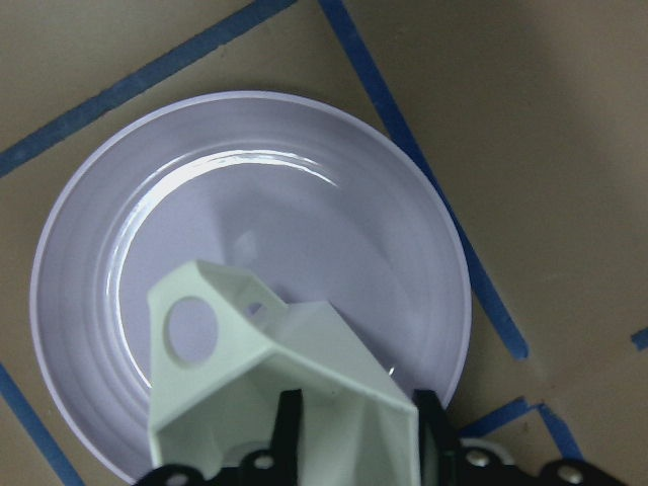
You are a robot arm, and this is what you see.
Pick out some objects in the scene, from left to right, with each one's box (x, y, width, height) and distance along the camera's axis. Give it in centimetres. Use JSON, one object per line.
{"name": "blue tape", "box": [0, 363, 83, 123], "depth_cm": 24.1}
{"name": "blue tape", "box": [0, 0, 297, 177], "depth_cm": 21.8}
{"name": "light purple plate", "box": [30, 91, 441, 391], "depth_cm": 22.8}
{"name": "blue tape", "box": [319, 0, 211, 359], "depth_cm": 22.4}
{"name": "blue tape", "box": [459, 398, 74, 39], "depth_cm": 24.7}
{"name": "blue tape", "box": [534, 404, 50, 57], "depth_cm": 24.9}

